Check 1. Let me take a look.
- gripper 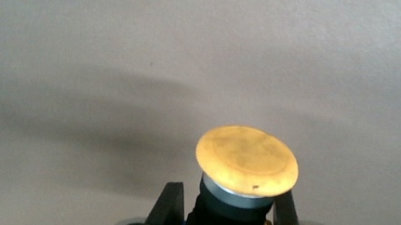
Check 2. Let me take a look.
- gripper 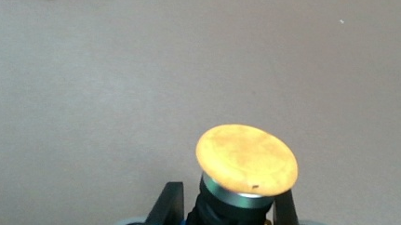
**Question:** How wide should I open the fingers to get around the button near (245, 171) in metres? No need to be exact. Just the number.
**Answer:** 0.04

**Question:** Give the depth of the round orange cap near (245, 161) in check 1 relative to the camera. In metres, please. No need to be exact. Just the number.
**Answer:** 0.13

